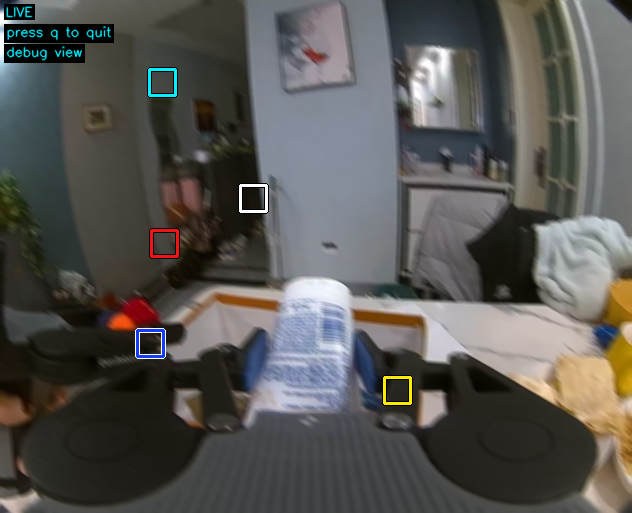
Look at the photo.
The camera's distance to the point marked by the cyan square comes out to 2.0 meters.
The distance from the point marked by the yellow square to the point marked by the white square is 3.2 meters.
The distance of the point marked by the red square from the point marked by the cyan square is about 1.5 meters.
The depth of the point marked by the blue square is 0.2 meters.
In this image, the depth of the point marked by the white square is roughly 3.1 meters.
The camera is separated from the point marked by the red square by 2.3 meters.
